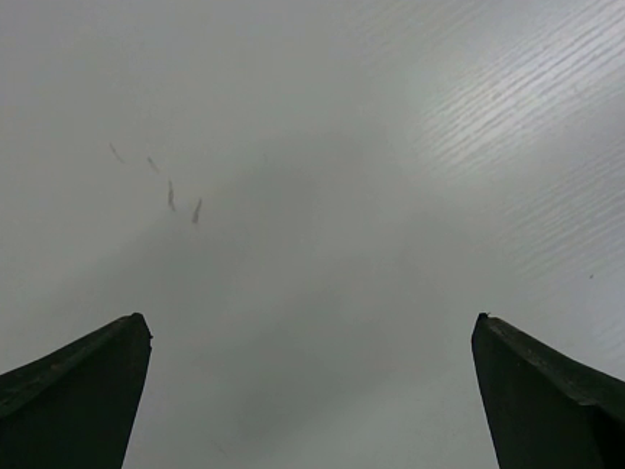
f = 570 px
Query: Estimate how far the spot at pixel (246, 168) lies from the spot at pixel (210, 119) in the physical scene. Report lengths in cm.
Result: 3.3 cm
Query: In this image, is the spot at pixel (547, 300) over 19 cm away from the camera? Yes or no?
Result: yes
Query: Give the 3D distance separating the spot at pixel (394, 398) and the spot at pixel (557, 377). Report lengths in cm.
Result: That's roughly 23.5 cm.
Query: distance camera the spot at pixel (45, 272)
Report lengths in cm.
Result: 33.7 cm from the camera.
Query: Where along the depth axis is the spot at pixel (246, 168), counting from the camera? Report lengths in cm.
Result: Looks like 31.3 cm.
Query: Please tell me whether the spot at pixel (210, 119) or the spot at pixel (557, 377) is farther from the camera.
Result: The farther one is the spot at pixel (210, 119).
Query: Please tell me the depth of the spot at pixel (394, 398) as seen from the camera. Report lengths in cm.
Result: Close to 31.9 cm.
